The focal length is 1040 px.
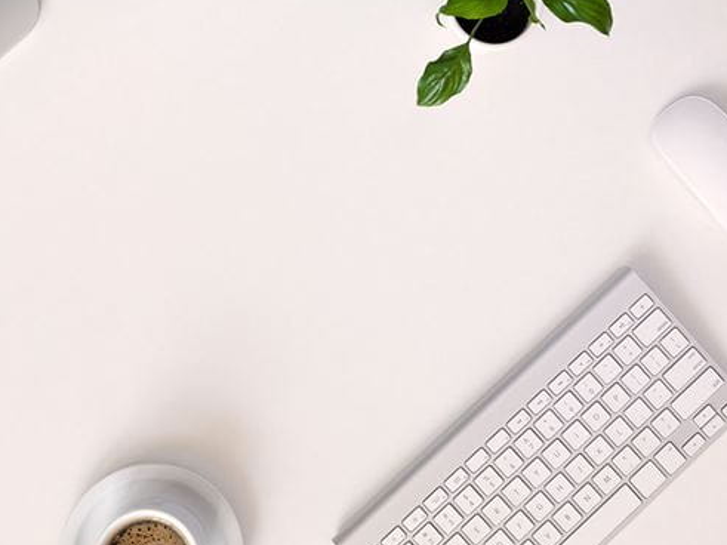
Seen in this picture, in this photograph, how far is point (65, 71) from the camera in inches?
31.8

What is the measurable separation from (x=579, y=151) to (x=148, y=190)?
0.35 meters

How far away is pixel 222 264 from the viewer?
2.67 feet

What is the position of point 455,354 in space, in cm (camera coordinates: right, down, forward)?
(7, 7, 83)

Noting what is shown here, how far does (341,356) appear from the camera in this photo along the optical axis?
823 mm

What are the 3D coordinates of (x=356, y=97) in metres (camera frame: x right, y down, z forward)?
(-0.01, -0.14, 0.83)

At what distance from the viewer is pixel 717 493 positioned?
2.82 feet

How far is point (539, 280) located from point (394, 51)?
0.22 m

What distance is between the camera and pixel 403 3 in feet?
2.74

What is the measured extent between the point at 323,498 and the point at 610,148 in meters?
0.36

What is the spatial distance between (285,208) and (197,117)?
99 millimetres

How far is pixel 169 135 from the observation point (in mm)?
814

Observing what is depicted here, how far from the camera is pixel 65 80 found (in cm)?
81

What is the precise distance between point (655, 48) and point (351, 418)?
0.38 meters

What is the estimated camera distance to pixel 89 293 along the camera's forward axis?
0.80m

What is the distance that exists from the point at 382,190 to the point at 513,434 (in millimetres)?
218

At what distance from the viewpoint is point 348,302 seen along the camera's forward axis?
2.70 feet

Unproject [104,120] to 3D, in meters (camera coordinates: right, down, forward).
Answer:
(-0.20, -0.12, 0.81)
